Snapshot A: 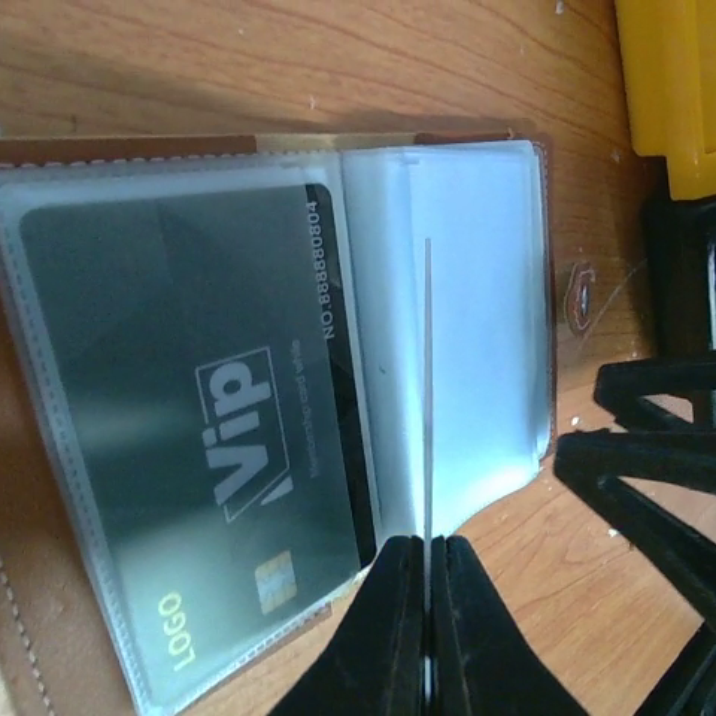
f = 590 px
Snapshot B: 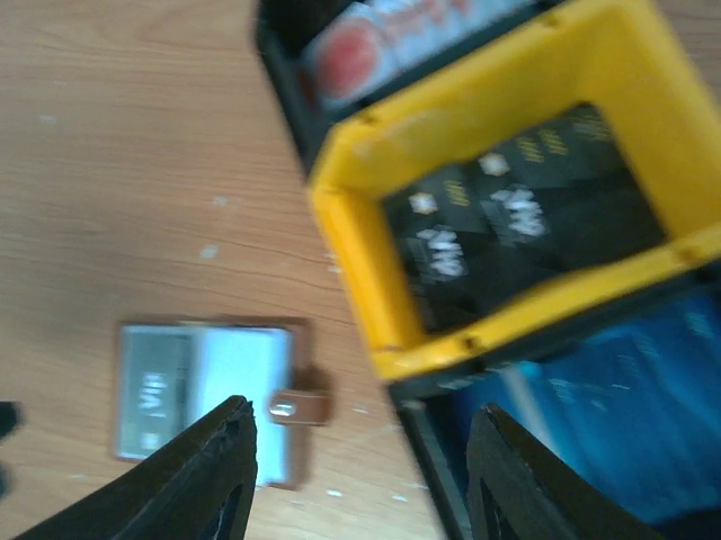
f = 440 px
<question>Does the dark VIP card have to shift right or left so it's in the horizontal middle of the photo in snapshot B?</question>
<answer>left</answer>
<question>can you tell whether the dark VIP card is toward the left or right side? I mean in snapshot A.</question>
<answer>left</answer>
